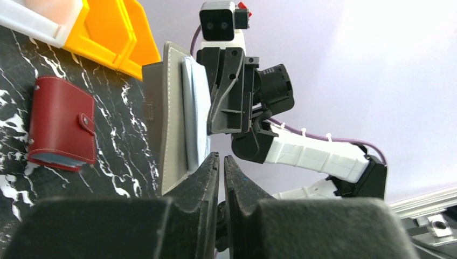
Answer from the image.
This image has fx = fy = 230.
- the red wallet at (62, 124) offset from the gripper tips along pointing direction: 4 in
